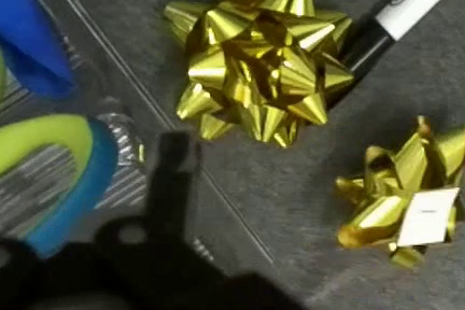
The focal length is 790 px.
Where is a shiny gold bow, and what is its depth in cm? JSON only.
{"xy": [261, 40], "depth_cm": 26.4}
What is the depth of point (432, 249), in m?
0.369
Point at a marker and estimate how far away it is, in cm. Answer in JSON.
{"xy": [380, 32], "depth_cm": 29.3}
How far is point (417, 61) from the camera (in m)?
0.315
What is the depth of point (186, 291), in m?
0.098
